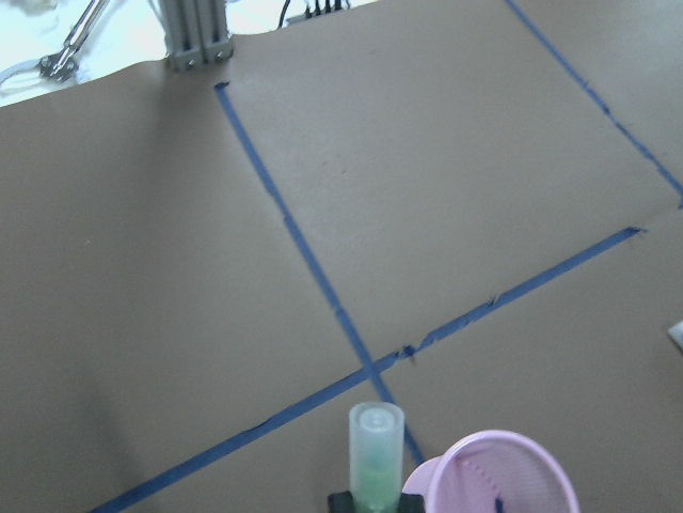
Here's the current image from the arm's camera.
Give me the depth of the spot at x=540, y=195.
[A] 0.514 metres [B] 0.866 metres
[A]
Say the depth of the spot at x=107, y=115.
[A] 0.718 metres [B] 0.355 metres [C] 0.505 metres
[C]
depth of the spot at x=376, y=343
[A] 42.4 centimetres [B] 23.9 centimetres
[A]
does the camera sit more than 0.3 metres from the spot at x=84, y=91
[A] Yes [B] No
[A]
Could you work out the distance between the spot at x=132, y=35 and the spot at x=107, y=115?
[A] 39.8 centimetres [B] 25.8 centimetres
[B]
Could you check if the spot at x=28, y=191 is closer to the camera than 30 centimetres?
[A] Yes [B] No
[B]
